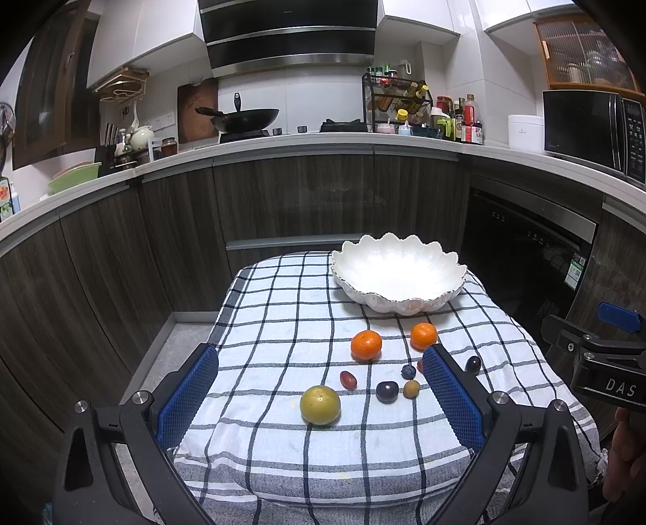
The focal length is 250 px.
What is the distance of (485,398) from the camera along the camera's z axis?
63 mm

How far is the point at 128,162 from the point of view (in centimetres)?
102.2

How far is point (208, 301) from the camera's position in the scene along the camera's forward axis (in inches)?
42.44

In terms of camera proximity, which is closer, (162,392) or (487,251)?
(162,392)

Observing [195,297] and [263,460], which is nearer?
[263,460]

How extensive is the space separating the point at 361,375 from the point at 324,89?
1.403 m

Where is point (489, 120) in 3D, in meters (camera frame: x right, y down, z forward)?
(0.748, -0.677, 0.739)

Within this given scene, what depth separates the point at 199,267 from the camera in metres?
0.989

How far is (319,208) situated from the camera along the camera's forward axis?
2.935 ft

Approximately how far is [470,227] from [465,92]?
0.722 m

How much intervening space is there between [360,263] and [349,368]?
29.4 cm

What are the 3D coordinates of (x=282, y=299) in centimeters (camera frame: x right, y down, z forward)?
(-7.5, 4.9, 49.7)

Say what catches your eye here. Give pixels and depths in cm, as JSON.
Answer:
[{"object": "checked cloth", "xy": [282, 315], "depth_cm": 45.1}]

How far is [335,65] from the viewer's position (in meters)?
1.017

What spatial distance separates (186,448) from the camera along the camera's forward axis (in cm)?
21.2

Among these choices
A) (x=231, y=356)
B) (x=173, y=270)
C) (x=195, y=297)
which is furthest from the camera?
(x=195, y=297)

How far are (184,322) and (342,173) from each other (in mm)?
1034

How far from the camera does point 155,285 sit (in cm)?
96.1
